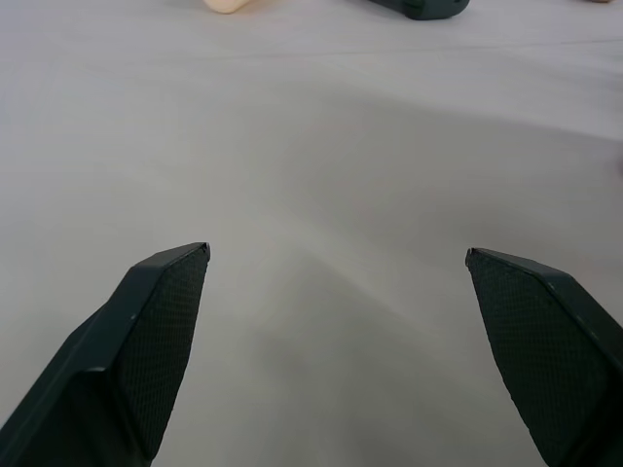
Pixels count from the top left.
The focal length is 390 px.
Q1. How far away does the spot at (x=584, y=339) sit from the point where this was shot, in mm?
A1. Somewhere near 60 millimetres.

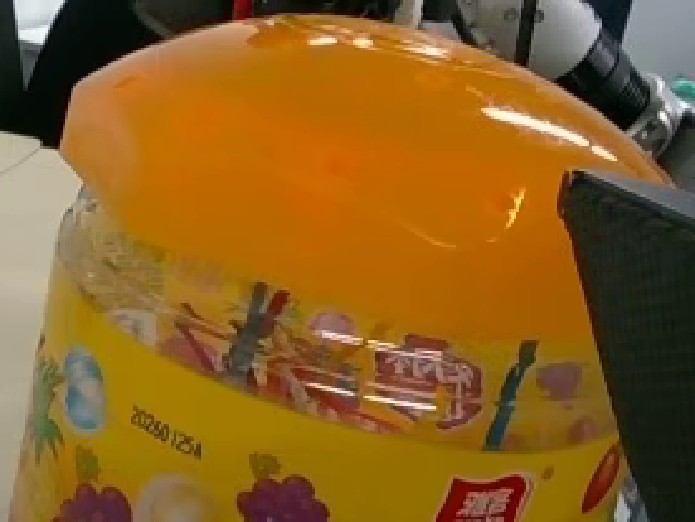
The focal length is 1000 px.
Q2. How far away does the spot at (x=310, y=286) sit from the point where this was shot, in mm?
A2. Somewhere near 171 millimetres.

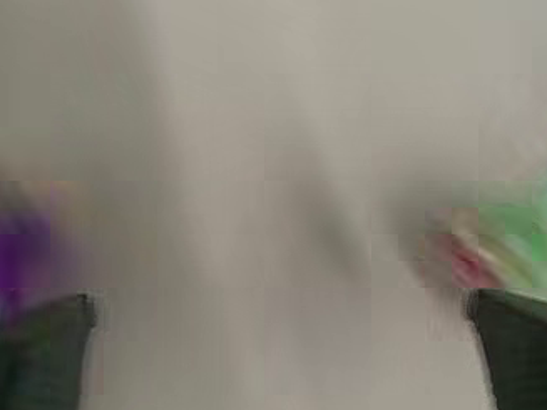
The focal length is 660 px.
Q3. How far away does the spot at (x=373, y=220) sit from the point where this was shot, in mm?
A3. Somewhere near 155 millimetres.

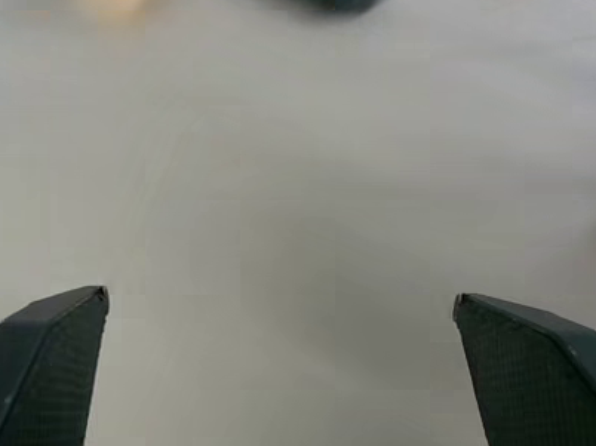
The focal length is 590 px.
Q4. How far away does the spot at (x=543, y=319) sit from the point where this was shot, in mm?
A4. Somewhere near 84 millimetres.

